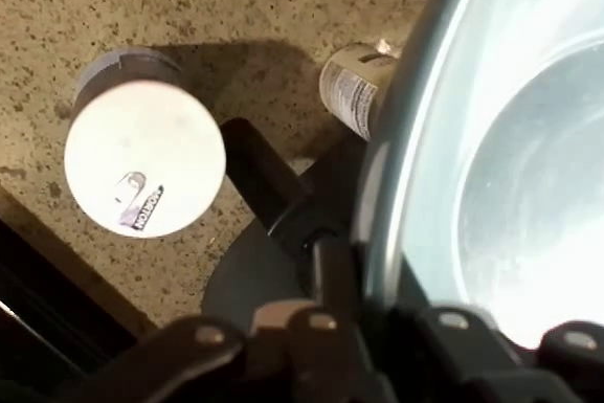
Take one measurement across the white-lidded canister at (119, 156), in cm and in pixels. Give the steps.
Physical size ≈ 8.2 cm
Endpoints: (70, 191), (200, 102)
Size in pixels = sqrt((200 - 70)^2 + (191 - 102)^2) = 158 px
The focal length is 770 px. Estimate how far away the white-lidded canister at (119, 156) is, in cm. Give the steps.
Depth = focal length * physical size / size in pixels = 770 * 8.2 / 158 = 40.0 cm
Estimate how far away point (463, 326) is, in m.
0.126
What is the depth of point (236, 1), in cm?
51.7
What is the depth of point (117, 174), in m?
0.403
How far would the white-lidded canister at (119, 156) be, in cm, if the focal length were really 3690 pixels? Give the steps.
Depth = focal length * physical size / size in pixels = 3690 * 8.2 / 158 = 191.5 cm
